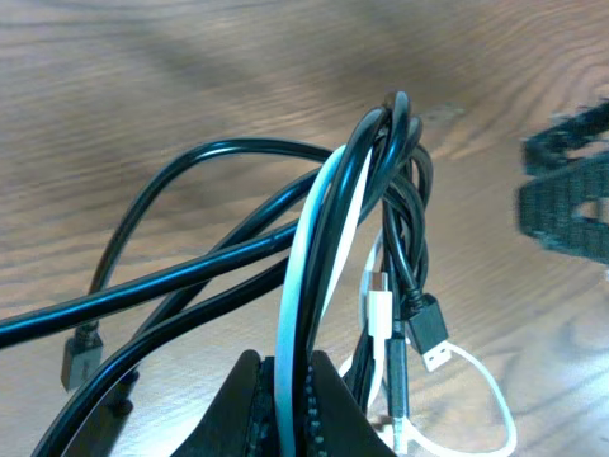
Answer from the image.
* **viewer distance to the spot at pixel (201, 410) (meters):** 0.278
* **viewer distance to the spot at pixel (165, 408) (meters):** 0.271
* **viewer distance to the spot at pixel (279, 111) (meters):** 0.349
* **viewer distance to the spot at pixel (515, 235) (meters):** 0.397
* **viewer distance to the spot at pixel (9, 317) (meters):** 0.260
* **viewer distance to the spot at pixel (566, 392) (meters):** 0.374
